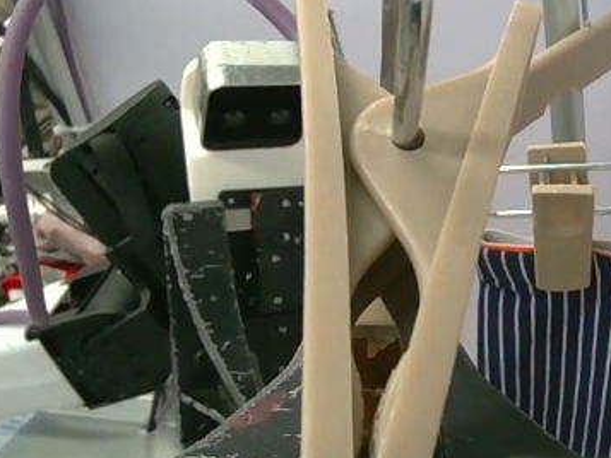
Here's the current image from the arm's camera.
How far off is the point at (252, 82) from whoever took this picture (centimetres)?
28.0
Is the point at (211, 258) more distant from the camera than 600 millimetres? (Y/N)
N
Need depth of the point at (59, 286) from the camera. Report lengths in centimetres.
43.6
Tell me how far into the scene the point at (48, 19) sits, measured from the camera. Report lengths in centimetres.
70.8
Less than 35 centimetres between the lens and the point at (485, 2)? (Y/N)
N
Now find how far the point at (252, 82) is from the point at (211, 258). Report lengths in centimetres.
6.7
